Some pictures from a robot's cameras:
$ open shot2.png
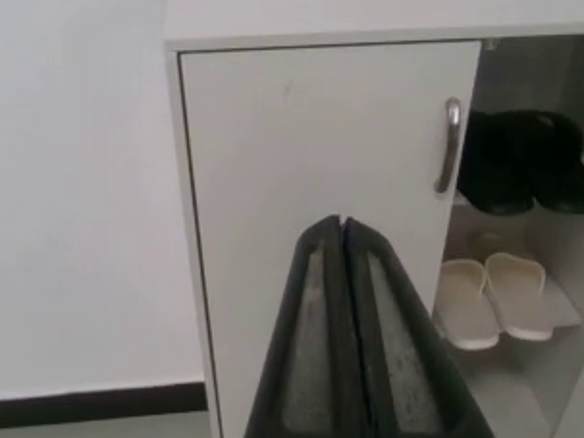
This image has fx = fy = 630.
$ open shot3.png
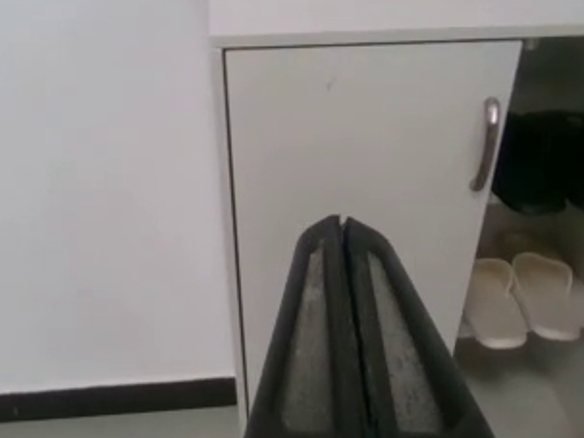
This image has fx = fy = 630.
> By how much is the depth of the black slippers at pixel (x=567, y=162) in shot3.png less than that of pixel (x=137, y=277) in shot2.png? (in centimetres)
21.9
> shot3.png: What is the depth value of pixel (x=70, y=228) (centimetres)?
88.6
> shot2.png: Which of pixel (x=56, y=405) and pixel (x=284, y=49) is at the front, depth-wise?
pixel (x=284, y=49)
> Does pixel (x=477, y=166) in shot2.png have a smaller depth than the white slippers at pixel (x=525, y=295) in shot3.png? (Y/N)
Y
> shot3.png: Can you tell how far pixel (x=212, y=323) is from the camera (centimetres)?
101.8
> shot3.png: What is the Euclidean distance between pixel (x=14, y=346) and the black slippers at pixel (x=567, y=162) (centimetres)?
84.6
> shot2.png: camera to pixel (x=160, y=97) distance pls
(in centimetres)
78.6
